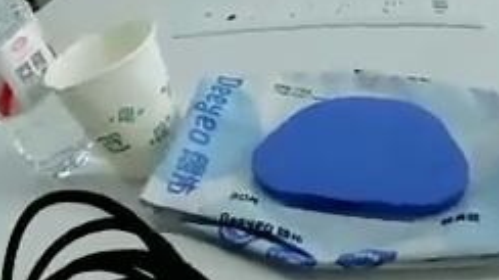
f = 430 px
Input: Turn the photo upside down with a half-turn. Is the blue pad package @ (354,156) then to the left or right of the cup?
1) left
2) right
Output: 1
Input: To start with the rightmost of the two items in the image, which should the arm pick up, the cup or the blue pad package?
1) the cup
2) the blue pad package
Output: 2
